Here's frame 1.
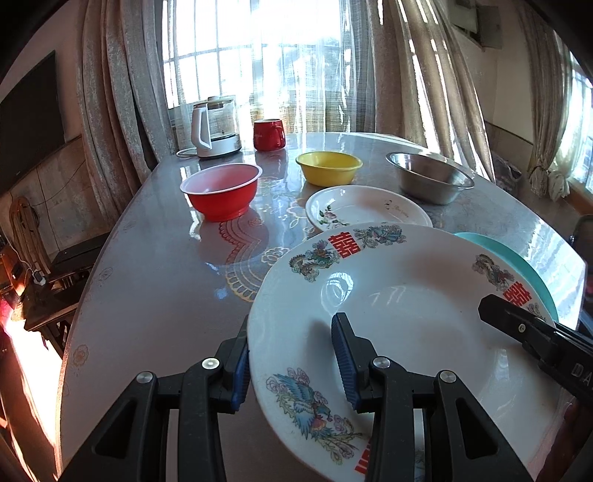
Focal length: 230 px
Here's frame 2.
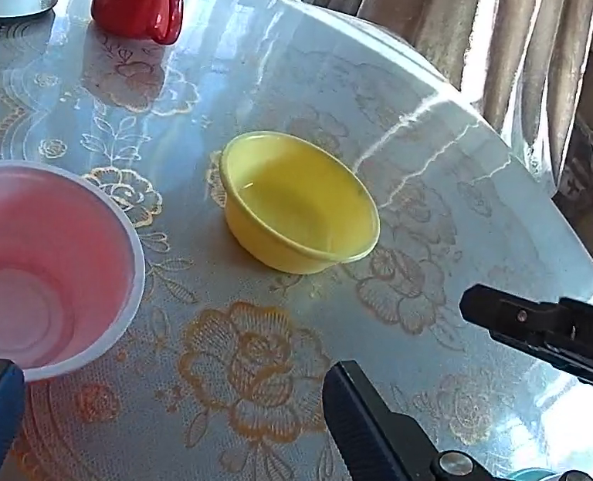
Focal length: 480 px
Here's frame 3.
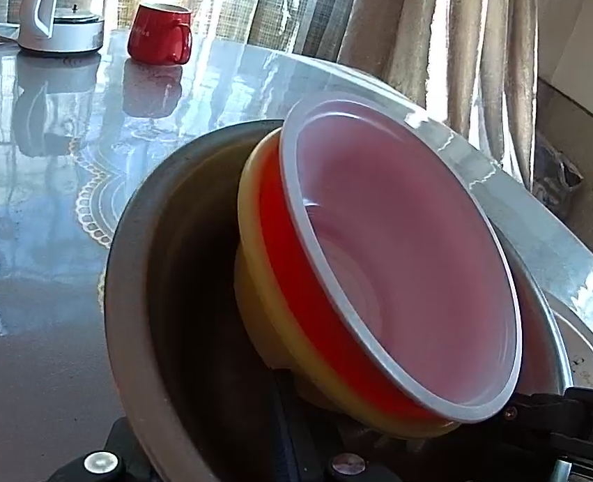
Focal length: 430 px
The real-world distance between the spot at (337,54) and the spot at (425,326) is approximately 1177 mm.
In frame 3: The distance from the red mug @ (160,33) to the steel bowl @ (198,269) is 524 mm.
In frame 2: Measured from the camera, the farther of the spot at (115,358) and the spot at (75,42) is the spot at (75,42).
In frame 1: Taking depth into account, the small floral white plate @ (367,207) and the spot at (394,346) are 220 mm apart.
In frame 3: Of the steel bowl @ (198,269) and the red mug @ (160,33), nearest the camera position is the steel bowl.
